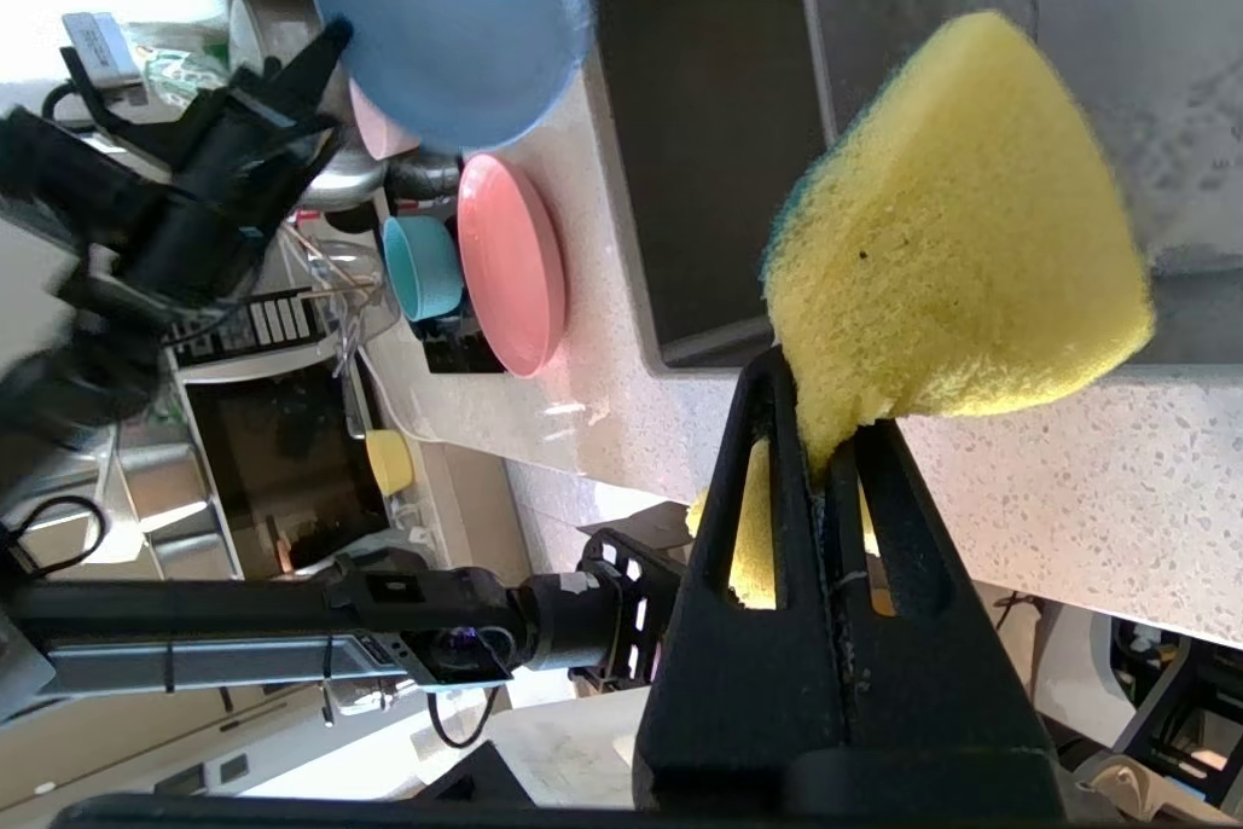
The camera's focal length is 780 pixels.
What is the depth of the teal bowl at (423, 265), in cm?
83.4
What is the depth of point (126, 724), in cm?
329.4
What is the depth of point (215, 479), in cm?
136.2
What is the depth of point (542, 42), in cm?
47.9
